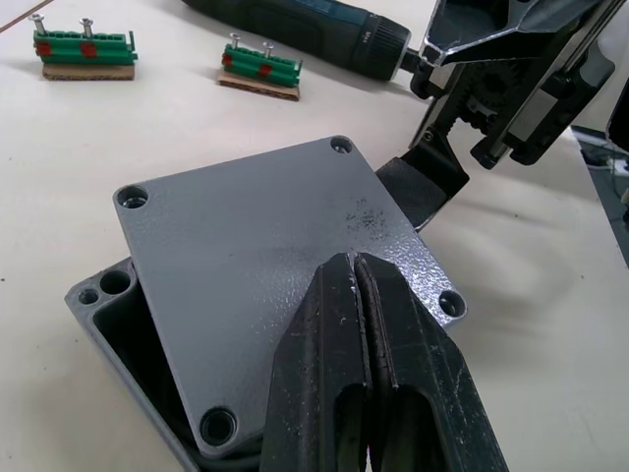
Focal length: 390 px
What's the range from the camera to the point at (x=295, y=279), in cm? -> 10.3 centimetres.
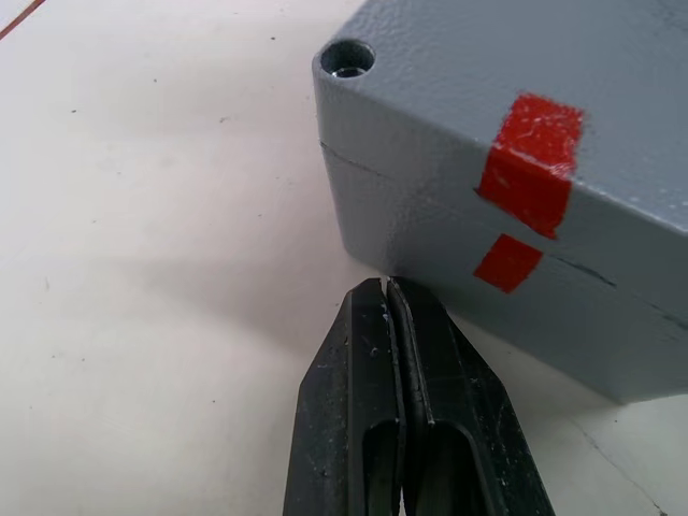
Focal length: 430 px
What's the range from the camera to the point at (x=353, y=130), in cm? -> 6.2 centimetres.
